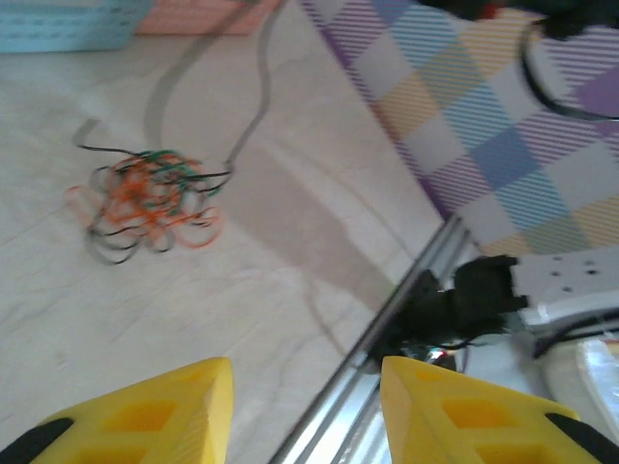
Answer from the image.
- What's the distance from my viewpoint to pixel (108, 348) (cm)?
= 27.2
- Compute the depth of pixel (292, 183) in camera coordinates. Use cm.
= 46.7
- Tell me the distance from the camera to pixel (203, 258). Use cm.
= 34.9
- Guess how far the desk seen at (290, 271) is from the lens. Use cm.
= 41.0
- How far from the camera would you say pixel (520, 141) is (cm)?
= 63.1
- From this vantage point, how far off is pixel (157, 335) (cm)?
= 29.7
